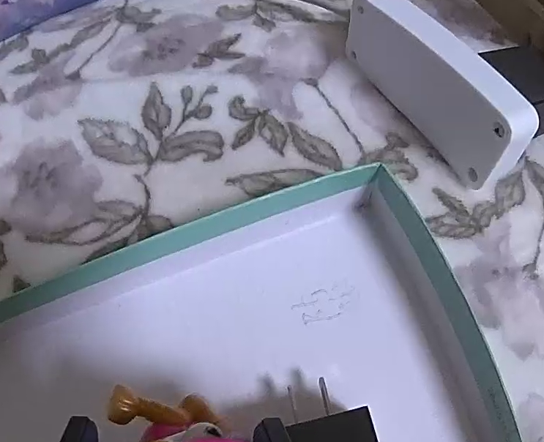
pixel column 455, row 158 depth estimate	0.222 meters
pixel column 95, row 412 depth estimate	0.164 meters
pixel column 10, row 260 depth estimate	0.202 meters
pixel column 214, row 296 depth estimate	0.190 meters
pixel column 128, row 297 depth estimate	0.189 meters
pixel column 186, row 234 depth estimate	0.178 meters
